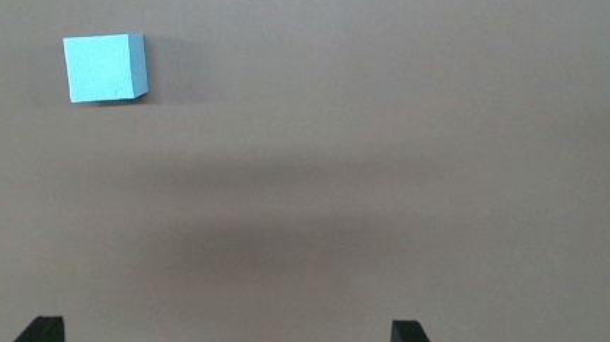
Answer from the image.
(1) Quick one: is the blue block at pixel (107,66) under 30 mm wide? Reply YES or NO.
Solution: NO
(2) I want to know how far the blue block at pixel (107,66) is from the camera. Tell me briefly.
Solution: Looks like 509 mm.
